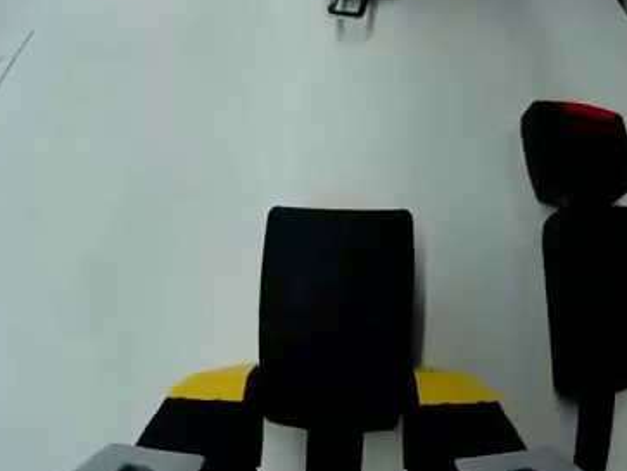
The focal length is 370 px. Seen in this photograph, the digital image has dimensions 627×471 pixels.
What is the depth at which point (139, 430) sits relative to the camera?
13.1 cm

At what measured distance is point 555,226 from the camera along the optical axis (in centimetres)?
12.1

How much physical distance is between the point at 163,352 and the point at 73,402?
0.062 metres

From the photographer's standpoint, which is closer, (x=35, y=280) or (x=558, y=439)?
(x=558, y=439)

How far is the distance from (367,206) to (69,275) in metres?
0.150

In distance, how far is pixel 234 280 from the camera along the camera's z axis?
148mm

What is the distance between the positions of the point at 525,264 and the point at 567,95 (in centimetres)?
10.8

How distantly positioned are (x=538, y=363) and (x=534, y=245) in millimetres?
51

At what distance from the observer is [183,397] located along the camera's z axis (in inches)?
3.36

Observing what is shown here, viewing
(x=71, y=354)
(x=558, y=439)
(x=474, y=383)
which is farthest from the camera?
(x=71, y=354)

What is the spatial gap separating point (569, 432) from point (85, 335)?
21.9 centimetres

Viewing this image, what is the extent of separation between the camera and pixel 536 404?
0.390 ft

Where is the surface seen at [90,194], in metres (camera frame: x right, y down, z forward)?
(-0.119, -0.019, 0.169)

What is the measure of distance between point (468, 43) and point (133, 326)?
9.01 inches

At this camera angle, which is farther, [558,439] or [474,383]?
[558,439]

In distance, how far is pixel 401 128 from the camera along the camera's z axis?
16.3cm

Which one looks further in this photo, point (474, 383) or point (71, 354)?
point (71, 354)

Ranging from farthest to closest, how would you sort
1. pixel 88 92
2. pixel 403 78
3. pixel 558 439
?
pixel 88 92
pixel 403 78
pixel 558 439

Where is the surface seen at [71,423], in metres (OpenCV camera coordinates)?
(-0.116, 0.095, 0.133)

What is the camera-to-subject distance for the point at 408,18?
18.7 centimetres

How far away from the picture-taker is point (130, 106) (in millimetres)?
185

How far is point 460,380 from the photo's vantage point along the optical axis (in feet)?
0.293

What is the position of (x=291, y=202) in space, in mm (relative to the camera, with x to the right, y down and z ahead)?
(-10, -14, 157)
